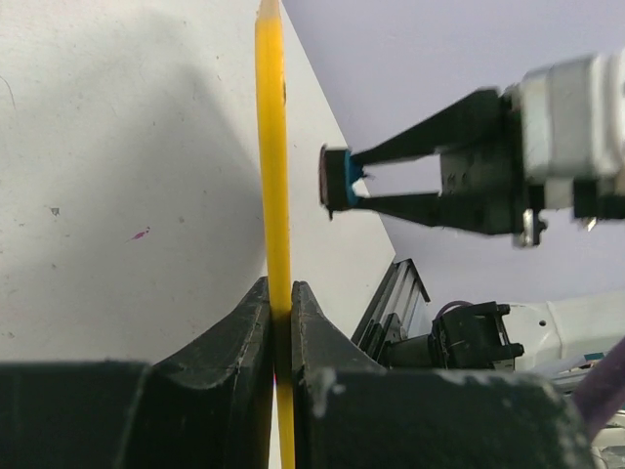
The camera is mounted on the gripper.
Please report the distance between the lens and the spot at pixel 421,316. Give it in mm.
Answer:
762 millimeters
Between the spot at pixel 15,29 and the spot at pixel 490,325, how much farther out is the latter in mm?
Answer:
223 millimeters
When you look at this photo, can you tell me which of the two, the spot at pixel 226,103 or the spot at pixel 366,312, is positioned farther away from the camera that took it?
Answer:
the spot at pixel 366,312
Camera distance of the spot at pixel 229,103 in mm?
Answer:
428 millimeters
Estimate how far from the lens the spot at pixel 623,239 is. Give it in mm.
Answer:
683 millimeters
